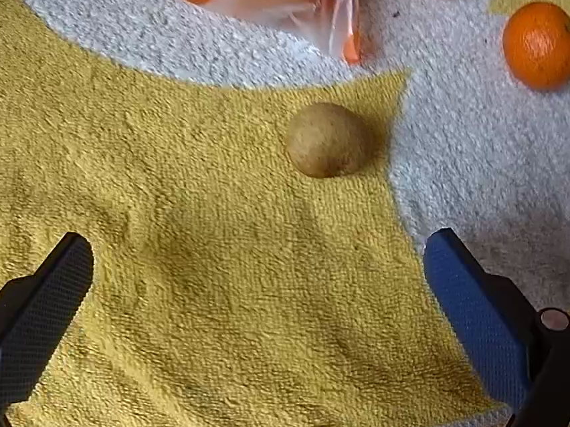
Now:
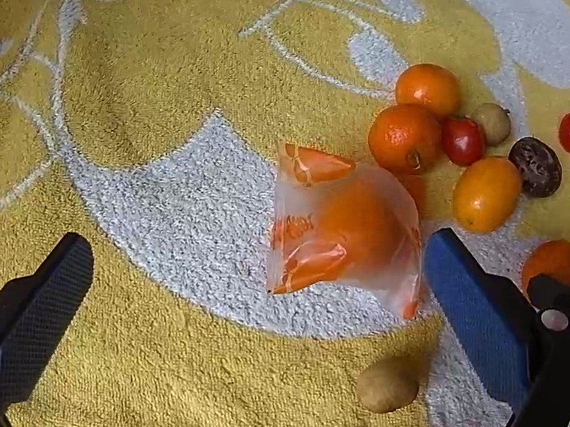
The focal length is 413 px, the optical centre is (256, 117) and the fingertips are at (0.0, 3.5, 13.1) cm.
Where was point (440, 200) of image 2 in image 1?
out of view
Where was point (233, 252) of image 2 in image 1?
[150, 5]
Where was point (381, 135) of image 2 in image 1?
out of view
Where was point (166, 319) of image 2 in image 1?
[73, 75]
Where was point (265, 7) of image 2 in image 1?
out of view
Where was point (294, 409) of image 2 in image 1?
[208, 177]
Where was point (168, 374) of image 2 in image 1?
[65, 134]
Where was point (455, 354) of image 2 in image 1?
[425, 124]
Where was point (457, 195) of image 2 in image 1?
out of view
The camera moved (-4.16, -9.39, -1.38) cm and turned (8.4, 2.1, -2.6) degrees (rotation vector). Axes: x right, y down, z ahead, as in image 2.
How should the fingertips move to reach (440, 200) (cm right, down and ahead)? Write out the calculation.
Same point in image 1: out of view, so can't triangulate
Depth ≈ 21.7 cm
Right of the camera ≈ 10.6 cm
Down from the camera ≈ 4.8 cm
From the fingertips = (right, down, depth) - fingertips = (10.6, 4.8, 21.7) - (0.0, 3.5, 13.1) = (10.6, 1.3, 8.6) cm
If I closed now, would that point be between the fingertips? no
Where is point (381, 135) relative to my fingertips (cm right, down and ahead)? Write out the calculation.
Same point in image 1: out of view, so can't triangulate
Depth ≈ 20.8 cm
Right of the camera ≈ 6.5 cm
Down from the camera ≈ 1.0 cm
From the fingertips = (right, down, depth) - fingertips = (6.5, 1.0, 20.8) - (0.0, 3.5, 13.1) = (6.5, -2.5, 7.7) cm
If I closed now, would that point be between the fingertips? no
